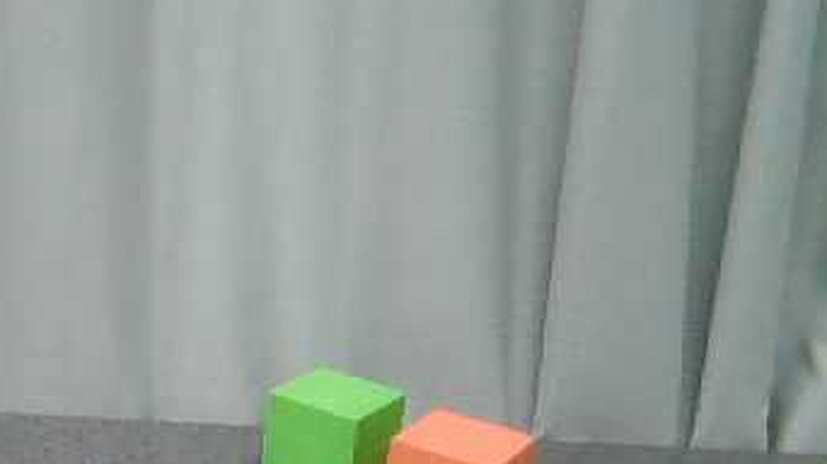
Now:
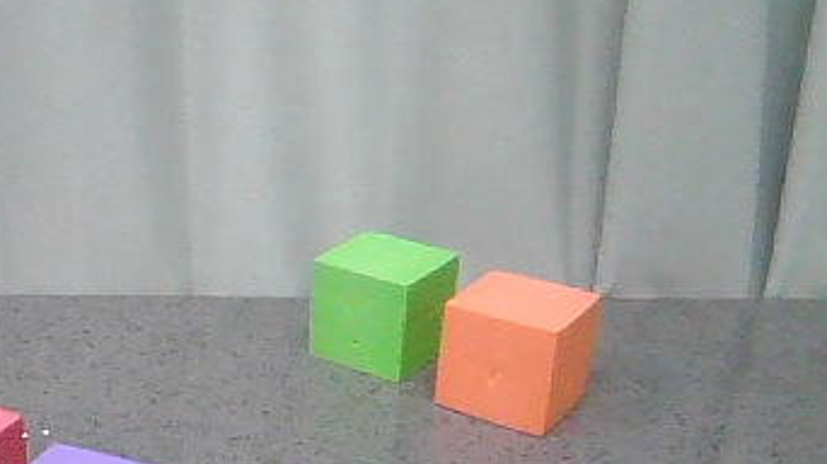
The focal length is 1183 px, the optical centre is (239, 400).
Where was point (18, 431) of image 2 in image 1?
out of view
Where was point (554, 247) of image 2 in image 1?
[496, 390]
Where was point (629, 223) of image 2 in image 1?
[565, 371]
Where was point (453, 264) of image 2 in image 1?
[400, 402]
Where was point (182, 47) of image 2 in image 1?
[154, 189]
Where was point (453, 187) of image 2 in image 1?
[402, 329]
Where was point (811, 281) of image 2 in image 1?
[733, 434]
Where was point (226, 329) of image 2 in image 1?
[183, 453]
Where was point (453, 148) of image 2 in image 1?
[403, 294]
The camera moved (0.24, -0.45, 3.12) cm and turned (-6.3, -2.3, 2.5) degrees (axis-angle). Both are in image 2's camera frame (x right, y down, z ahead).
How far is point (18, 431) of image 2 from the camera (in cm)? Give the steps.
Match in image 1: out of view, so can't triangulate
Depth ~ 50.8 cm
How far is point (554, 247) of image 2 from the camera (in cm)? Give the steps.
Match in image 1: (496, 390)
Lens distortion: small
With the camera's turn undone = (496, 390) rotated by (6.3, 2.3, -2.5) degrees = (545, 246)
Shift in x = 545 - 554 = -9 px, too small to triangulate
Depth ~ 76.0 cm
